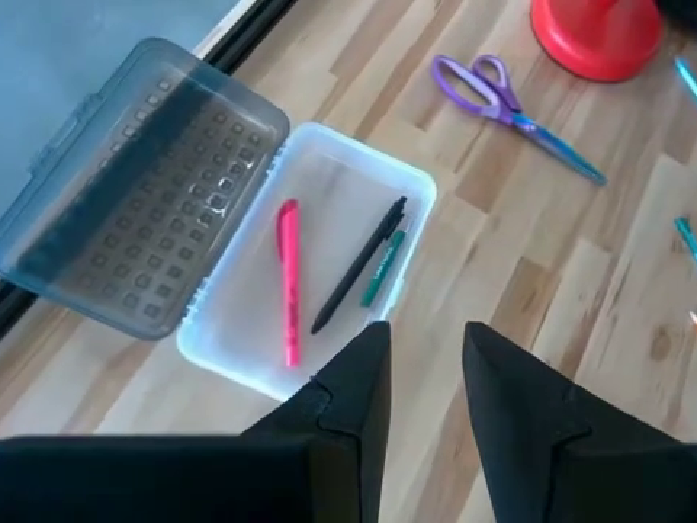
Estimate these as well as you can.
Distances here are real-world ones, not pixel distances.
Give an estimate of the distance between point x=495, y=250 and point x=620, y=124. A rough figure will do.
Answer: ~22 cm
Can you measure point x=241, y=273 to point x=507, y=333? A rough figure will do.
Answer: Somewhere around 23 cm.
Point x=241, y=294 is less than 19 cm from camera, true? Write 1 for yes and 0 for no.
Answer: 0
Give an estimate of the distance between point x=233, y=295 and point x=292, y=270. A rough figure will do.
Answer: Roughly 5 cm.
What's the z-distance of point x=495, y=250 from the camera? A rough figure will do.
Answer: It's roughly 42 cm from the lens.
